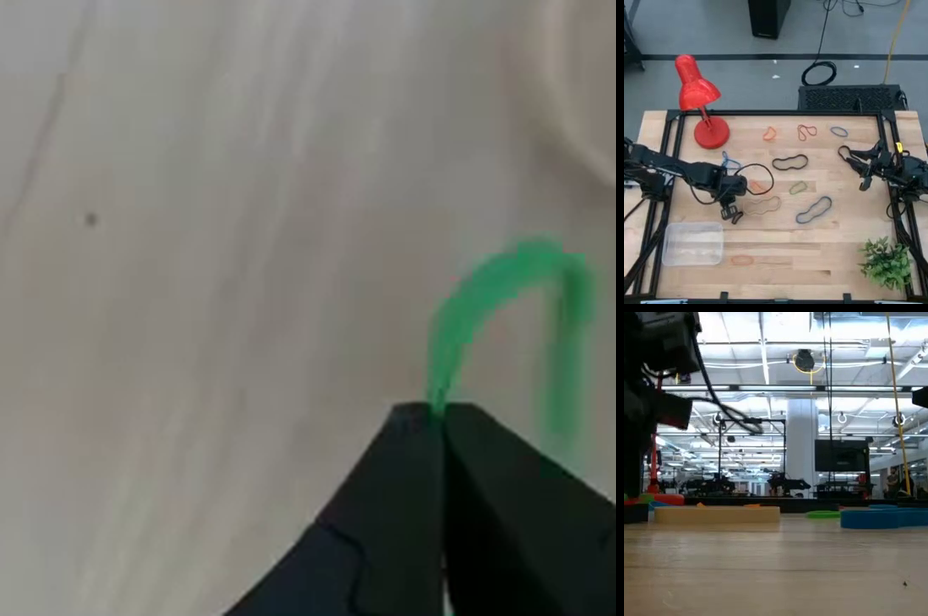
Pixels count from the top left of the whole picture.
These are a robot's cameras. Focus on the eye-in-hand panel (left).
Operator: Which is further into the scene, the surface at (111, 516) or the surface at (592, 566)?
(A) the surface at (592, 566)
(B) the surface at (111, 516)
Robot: B
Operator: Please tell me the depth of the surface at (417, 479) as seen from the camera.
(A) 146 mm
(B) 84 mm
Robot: B
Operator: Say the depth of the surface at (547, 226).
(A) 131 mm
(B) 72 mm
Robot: A
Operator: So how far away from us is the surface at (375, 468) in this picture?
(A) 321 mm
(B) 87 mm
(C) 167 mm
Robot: B
